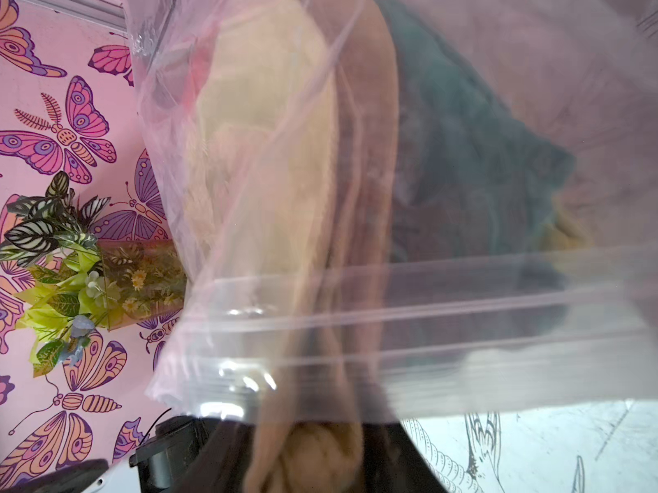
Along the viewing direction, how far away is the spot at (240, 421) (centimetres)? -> 7.3 centimetres
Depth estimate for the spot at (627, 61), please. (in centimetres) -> 12.2 centimetres
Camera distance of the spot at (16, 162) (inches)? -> 18.9 inches
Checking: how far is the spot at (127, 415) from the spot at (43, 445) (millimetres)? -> 139 millimetres
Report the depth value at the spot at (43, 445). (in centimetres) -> 50.7 centimetres
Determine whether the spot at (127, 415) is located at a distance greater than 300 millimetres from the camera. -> yep
